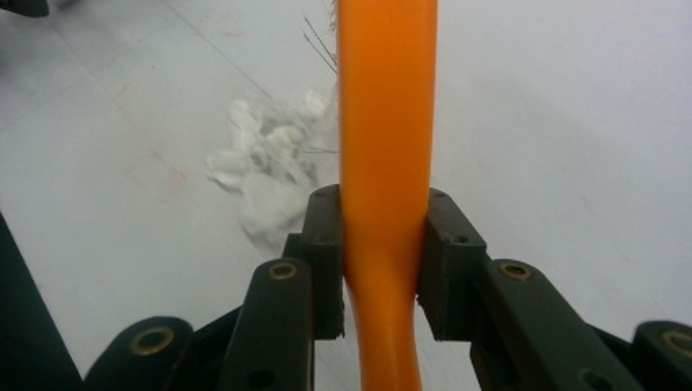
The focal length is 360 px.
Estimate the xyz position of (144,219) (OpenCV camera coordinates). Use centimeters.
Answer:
(-13.6, 1.6, 23.8)

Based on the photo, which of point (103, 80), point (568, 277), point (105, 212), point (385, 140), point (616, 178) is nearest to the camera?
point (385, 140)

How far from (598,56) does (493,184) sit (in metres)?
0.139

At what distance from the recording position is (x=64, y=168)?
26.2 centimetres

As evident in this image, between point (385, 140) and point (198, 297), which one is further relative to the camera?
point (198, 297)

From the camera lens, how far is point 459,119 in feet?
0.816

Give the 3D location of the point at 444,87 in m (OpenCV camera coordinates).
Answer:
(0.073, -0.080, 0.262)

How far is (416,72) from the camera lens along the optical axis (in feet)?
0.260

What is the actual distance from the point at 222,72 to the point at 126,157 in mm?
99

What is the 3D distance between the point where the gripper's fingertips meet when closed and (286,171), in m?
0.139

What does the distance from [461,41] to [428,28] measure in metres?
0.230

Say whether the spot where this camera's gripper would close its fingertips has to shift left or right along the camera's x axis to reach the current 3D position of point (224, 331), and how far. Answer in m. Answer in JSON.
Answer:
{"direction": "left", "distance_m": 0.032}

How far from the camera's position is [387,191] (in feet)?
0.280

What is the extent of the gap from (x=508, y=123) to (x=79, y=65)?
35.8 cm

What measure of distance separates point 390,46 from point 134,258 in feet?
0.726

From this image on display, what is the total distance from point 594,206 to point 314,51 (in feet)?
0.753

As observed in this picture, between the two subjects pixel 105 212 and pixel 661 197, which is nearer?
pixel 661 197

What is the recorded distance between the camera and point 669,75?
0.816 feet

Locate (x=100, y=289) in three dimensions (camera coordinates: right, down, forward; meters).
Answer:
(-0.153, 0.059, 0.220)

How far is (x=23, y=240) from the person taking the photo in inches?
9.44

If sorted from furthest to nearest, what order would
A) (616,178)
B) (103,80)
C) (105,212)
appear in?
(103,80) > (105,212) > (616,178)

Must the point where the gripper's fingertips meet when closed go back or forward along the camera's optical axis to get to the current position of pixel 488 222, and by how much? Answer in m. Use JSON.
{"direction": "forward", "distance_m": 0.104}

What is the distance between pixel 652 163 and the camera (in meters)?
0.223

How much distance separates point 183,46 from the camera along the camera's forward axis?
0.307 meters

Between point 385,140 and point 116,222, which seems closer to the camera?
point 385,140

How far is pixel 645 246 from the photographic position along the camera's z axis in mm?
202

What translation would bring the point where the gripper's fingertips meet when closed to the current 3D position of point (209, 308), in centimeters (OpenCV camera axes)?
(-8.9, 6.1, 9.7)
